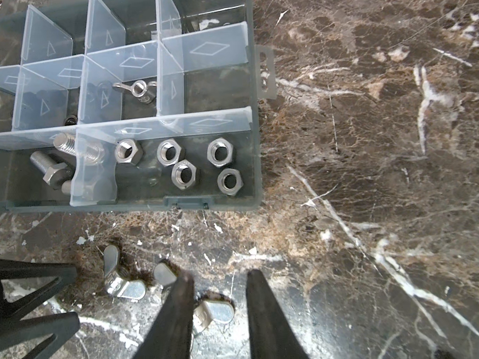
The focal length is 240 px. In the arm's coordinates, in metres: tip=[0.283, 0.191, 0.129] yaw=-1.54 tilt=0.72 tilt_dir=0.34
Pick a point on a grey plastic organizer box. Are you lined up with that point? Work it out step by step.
Grey plastic organizer box: pixel (93, 48)
Going straight down, the gripper lands at: (252, 239)
Offset right in the image ≈ -0.136 m
Offset up in the image ≈ 0.162 m
Image right, in the arm's axes = (cos(yaw), sin(yaw)) = (cos(-1.54), sin(-1.54)) = (0.031, -1.000)
Image up, in the arm's axes = (-sin(yaw), cos(yaw)) = (1.000, 0.031)
Move = offset right · image right + offset up · image up = -0.136 · (0.031, -1.000) + 0.162 · (1.000, 0.031) = (0.158, 0.141) m
New position = tip + move = (0.283, 0.191) + (0.158, 0.141) = (0.441, 0.332) m
Length of the move = √(0.158² + 0.141²) = 0.212 m
Lined up (within 0.02 m)? 0.212 ≥ 0.02, so no
